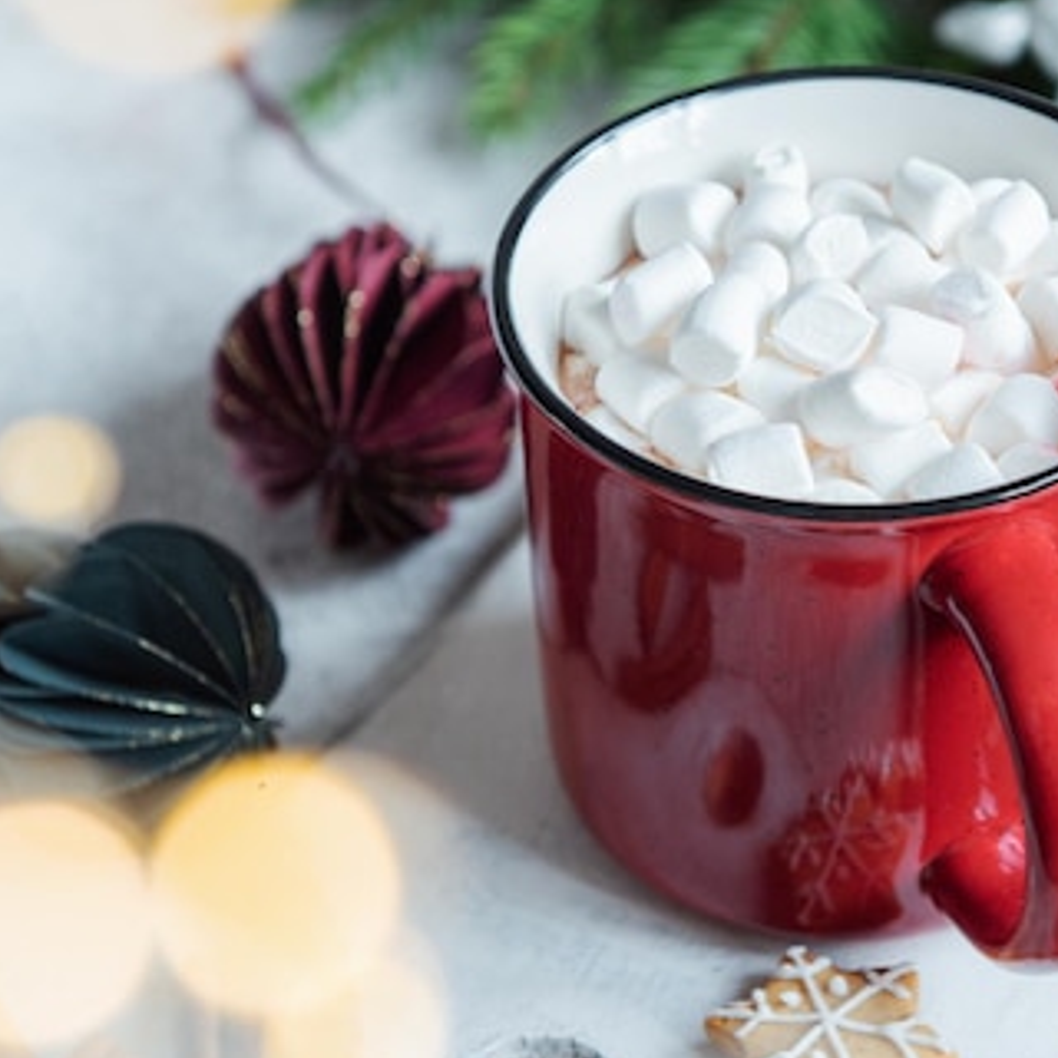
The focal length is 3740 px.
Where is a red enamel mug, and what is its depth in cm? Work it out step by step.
Location: (877, 613)
Endpoints: (798, 77), (904, 924)
Size in pixels = √((904 - 798)² + (924 - 77)²) = 854 px
Physical size ≈ 10.2 cm
Distance from the camera = focal length · physical size / size in pixels = 3740 · 10.2 / 854 = 44.7 cm
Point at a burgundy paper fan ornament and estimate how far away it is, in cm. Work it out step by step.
Location: (365, 388)
Endpoints: (315, 249), (418, 537)
Size in pixels = √((418 - 315)² + (537 - 249)²) = 306 px
Physical size ≈ 4.3 cm
Distance from the camera = focal length · physical size / size in pixels = 3740 · 4.3 / 306 = 52.6 cm
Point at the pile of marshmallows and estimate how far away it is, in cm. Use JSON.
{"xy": [841, 332], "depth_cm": 44.6}
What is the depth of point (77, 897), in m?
0.48
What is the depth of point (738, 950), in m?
0.47
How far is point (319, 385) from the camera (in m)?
0.52
